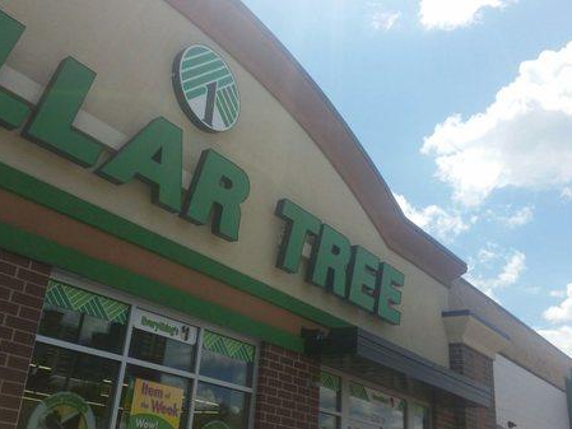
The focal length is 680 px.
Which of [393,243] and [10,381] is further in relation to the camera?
[393,243]

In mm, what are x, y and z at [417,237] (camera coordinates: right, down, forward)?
(2494, 436, 12943)

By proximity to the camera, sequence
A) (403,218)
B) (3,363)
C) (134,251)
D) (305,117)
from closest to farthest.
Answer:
(3,363)
(134,251)
(305,117)
(403,218)

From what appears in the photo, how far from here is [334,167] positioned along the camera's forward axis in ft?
36.9

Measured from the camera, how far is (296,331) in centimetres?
969

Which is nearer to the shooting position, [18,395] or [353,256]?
[18,395]

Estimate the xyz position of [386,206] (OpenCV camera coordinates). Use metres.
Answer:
(1.83, -0.14, 12.35)

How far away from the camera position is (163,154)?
306 inches

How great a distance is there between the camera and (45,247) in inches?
256

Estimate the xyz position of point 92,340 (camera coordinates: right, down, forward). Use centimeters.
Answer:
(-201, 131, 701)

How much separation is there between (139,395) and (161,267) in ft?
4.63

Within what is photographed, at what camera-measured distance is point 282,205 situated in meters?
9.63

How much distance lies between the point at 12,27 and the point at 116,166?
169 cm

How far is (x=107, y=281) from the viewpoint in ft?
23.2

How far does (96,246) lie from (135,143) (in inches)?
48.3

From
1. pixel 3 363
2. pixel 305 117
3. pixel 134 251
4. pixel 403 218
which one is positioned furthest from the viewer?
pixel 403 218

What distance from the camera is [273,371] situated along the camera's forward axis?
29.9 feet

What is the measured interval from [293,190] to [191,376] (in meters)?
3.35

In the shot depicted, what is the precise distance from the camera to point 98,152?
23.1 ft

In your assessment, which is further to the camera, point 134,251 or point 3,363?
point 134,251

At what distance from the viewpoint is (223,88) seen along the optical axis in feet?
29.3

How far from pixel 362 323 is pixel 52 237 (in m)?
5.96

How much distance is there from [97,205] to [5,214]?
41.1 inches
